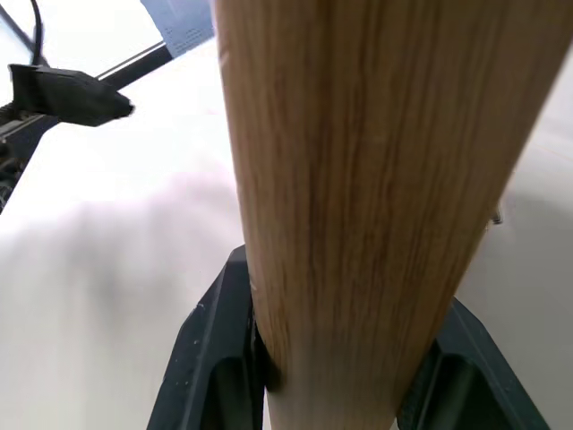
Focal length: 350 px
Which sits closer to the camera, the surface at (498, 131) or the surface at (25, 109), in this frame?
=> The surface at (498, 131) is nearer.
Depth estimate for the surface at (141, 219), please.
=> Roughly 28.2 cm.
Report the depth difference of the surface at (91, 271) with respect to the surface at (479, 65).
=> Just about 21.8 cm.
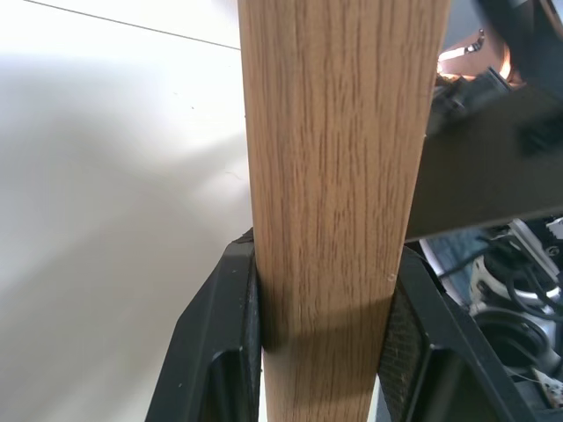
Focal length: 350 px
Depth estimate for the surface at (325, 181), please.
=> Roughly 5.8 cm.
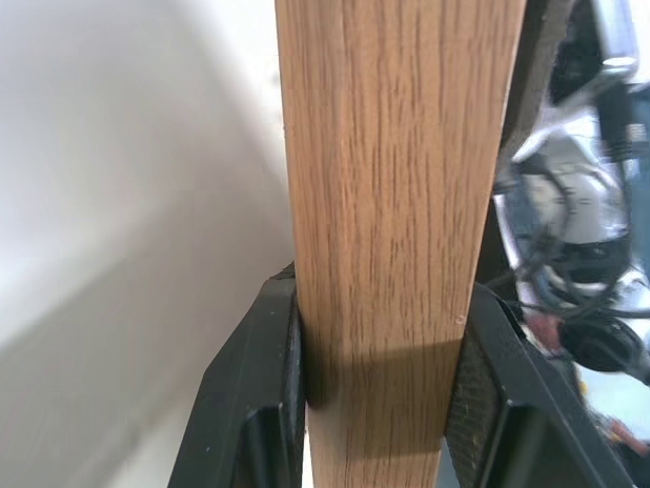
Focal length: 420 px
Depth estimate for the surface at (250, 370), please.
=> Roughly 6.1 cm.
